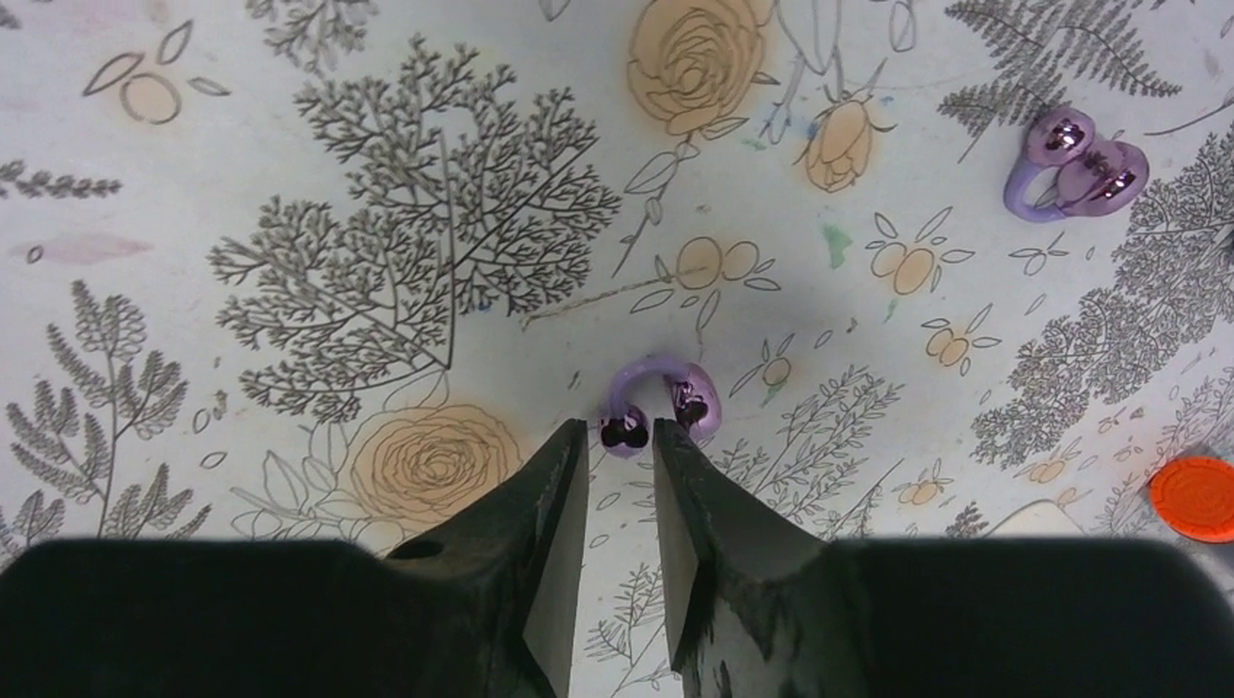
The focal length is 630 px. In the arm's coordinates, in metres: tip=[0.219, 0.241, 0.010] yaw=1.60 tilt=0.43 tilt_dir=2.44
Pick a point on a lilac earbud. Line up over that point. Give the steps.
Lilac earbud: at (687, 381)
Going straight down, the gripper lands at: (613, 419)
Gap right in the image ≈ 0.018 m
Gap up in the image ≈ 0.007 m
Image right, in the arm's axes = (cos(yaw), sin(yaw)) = (cos(1.60), sin(1.60)) = (-0.029, 1.000)
Image up, in the arm's axes = (-sin(yaw), cos(yaw)) = (-1.000, -0.029)
Move = gap right × image right + gap up × image up = 0.018 × (-0.029, 1.000) + 0.007 × (-1.000, -0.029) = (-0.008, 0.018) m
New position = tip + move = (0.219, 0.241) + (-0.008, 0.018) = (0.211, 0.259) m
Length of the move = √((-0.008)² + 0.018²) = 0.01970 m
Lined up before the move (within 0.02 m)? 0.01970 < 0.02, so yes
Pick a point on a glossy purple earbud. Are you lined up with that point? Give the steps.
Glossy purple earbud: at (1103, 166)
Going straight down, the gripper lands at: (613, 419)
Gap right in the image ≈ 0.120 m
Gap up in the image ≈ 0.054 m
Image right, in the arm's axes = (cos(yaw), sin(yaw)) = (cos(1.60), sin(1.60)) = (-0.029, 1.000)
Image up, in the arm's axes = (-sin(yaw), cos(yaw)) = (-1.000, -0.029)
Move = gap right × image right + gap up × image up = 0.120 × (-0.029, 1.000) + 0.054 × (-1.000, -0.029) = (-0.057, 0.118) m
New position = tip + move = (0.219, 0.241) + (-0.057, 0.118) = (0.162, 0.359) m
Length of the move = √((-0.057)² + 0.118²) = 0.131 m
Lined up (within 0.02 m)? 0.131 ≥ 0.02, so no
